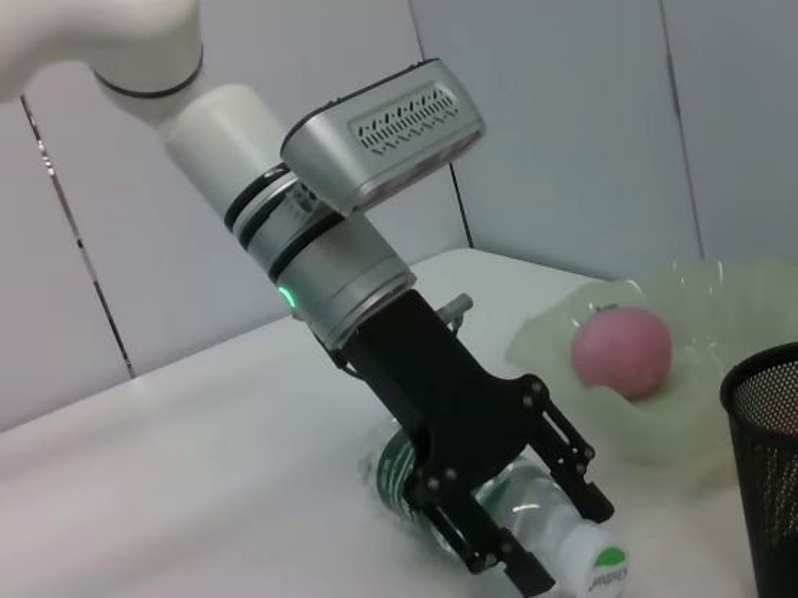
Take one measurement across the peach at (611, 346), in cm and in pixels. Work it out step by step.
True size ~ 6.6 cm
Edge pixels: (575, 334), (671, 366)
Apparent size = sqrt((671 - 575)**2 + (366 - 334)**2) = 101 px
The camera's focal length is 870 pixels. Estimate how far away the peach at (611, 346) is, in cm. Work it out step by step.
Distance = focal length * true size / apparent size = 870 * 6.6 / 101 = 56.9 cm
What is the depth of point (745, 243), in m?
0.651
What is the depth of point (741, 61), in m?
0.592
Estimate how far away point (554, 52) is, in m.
0.772
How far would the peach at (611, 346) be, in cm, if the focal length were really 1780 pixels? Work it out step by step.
Distance = focal length * true size / apparent size = 1780 * 6.6 / 101 = 116.3 cm
